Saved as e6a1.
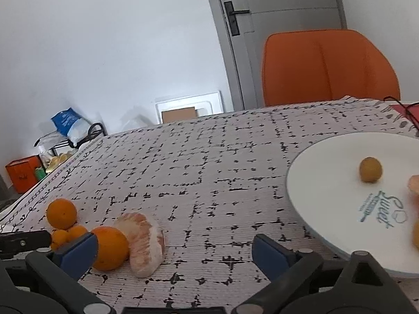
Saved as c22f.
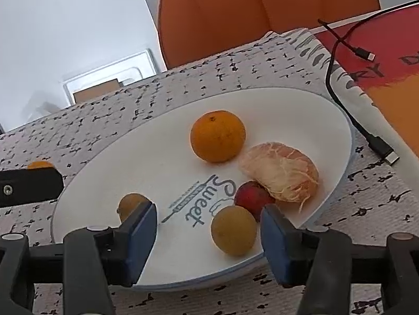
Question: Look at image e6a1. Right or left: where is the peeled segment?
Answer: left

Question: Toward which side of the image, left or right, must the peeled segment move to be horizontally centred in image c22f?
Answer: left

